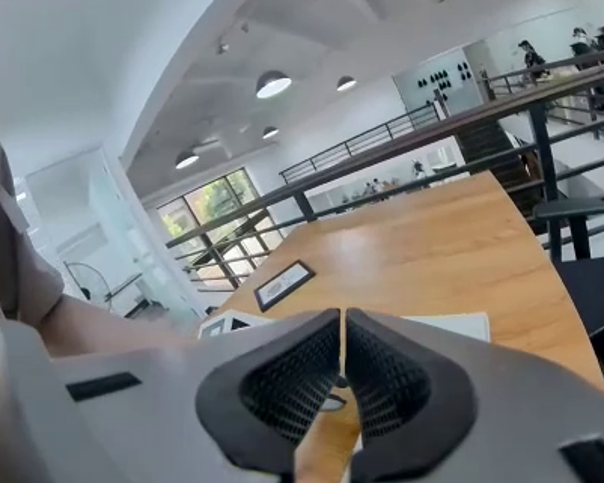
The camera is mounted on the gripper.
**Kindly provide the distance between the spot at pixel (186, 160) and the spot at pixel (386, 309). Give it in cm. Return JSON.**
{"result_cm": 470.2}

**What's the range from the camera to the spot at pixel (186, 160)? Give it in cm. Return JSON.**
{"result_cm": 411.4}

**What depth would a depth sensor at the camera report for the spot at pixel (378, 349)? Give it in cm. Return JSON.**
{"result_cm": 8.1}

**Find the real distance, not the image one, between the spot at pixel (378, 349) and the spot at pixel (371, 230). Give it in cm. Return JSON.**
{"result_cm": 70.7}

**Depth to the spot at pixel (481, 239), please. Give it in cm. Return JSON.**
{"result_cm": 43.0}

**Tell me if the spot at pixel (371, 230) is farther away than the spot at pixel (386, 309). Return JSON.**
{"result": true}

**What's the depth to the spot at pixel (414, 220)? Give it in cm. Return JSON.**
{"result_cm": 66.2}

